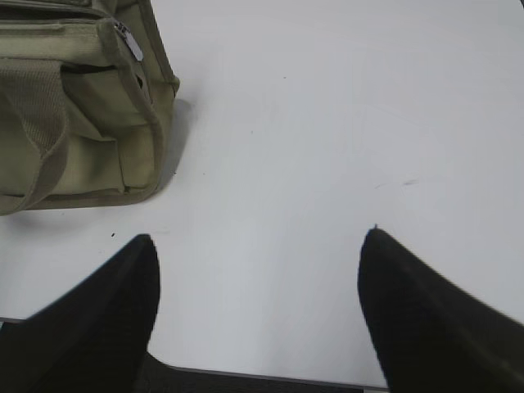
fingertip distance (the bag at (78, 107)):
27.1 centimeters
